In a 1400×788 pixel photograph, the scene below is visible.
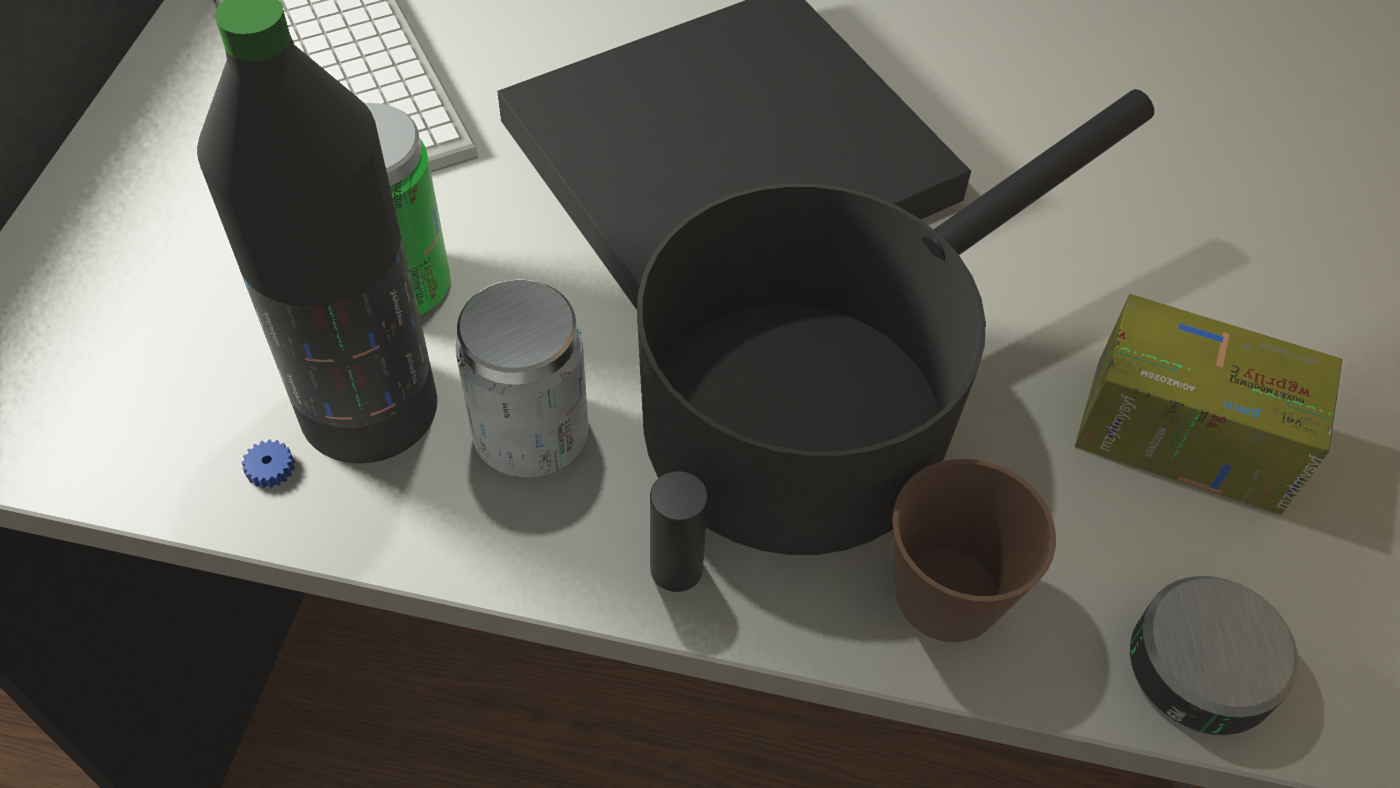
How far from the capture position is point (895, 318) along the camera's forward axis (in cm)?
87.7

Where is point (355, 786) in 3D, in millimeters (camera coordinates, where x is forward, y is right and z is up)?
(1505, -389, -443)

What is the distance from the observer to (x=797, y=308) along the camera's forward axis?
908 millimetres

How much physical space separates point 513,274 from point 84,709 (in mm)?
600

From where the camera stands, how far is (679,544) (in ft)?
2.422

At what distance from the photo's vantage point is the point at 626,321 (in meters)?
0.902

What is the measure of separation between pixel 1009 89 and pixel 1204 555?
0.417m

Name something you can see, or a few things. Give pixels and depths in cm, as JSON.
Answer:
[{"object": "gear", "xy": [268, 463], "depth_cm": 81.8}, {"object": "jar", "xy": [523, 377], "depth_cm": 74.2}]

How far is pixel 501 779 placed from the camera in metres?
1.515

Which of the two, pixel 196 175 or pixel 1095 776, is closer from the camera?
pixel 196 175

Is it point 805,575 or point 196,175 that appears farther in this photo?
point 196,175

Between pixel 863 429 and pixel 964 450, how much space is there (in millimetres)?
65

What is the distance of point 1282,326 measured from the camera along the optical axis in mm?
916

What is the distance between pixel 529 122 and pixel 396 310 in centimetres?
26.9

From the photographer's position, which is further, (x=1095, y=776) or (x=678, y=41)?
(x=1095, y=776)

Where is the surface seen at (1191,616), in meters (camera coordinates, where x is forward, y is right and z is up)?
(0.747, 0.275, -0.125)

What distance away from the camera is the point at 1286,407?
78.5cm

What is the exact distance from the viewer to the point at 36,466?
0.823 metres
